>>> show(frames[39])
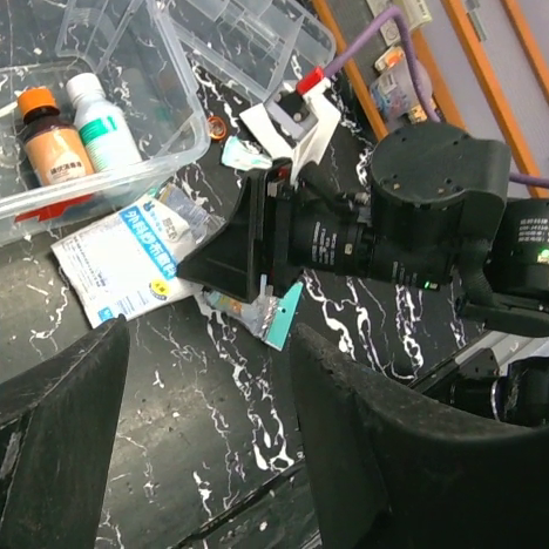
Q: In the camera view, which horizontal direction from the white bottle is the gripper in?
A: right
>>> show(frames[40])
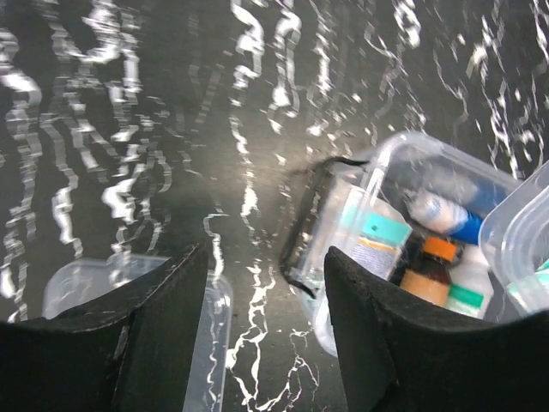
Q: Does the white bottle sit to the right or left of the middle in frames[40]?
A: right
